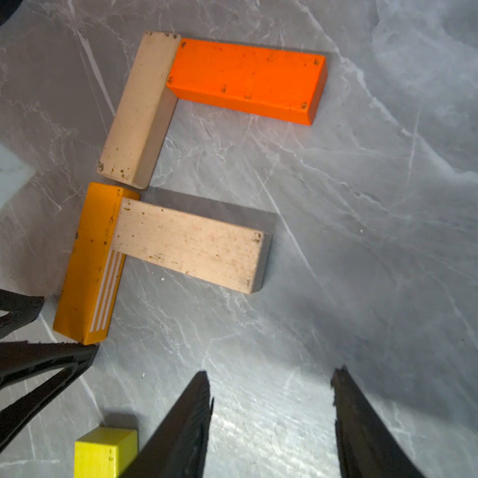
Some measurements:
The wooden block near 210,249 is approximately 0.028 meters in width.
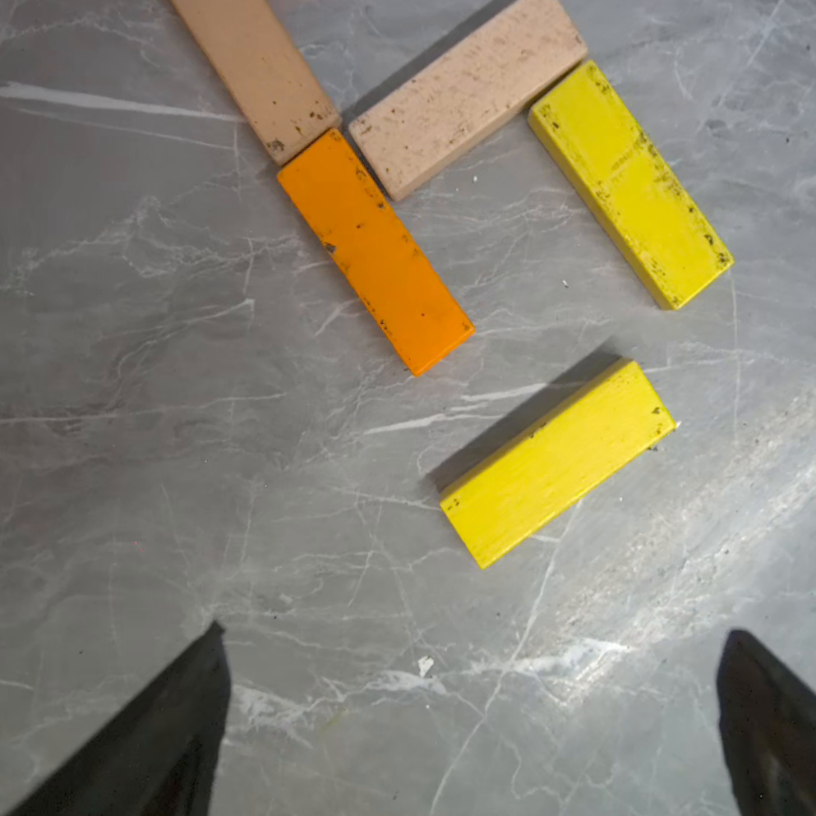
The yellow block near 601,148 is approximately 0.032 meters in width.
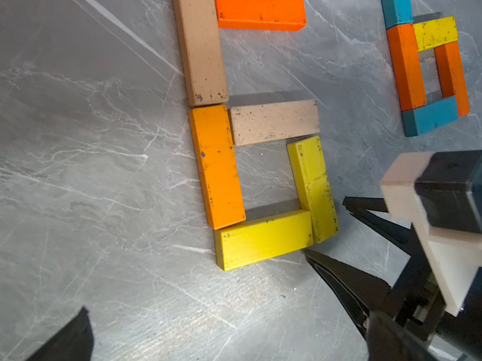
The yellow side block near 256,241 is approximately 0.032 meters in width.
